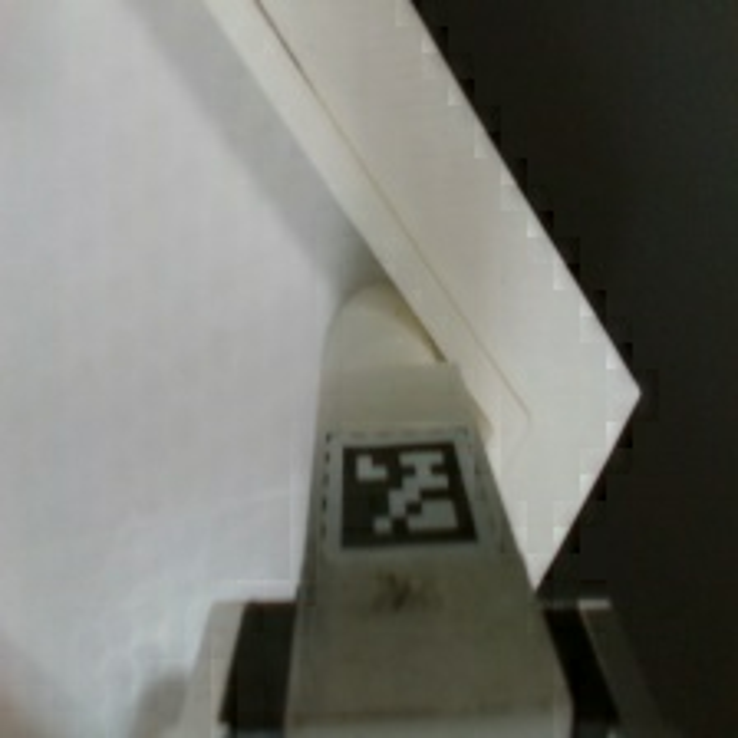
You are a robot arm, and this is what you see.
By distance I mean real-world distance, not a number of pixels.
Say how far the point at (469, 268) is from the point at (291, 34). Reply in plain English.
Estimated: 4.9cm.
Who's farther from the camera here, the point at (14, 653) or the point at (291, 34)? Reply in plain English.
The point at (14, 653).
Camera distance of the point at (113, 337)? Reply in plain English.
Estimated at 14.4cm.
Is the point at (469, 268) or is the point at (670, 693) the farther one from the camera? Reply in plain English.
The point at (670, 693) is further away.
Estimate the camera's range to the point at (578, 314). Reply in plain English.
Roughly 12.7cm from the viewpoint.
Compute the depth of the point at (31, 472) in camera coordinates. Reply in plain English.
Roughly 14.9cm.
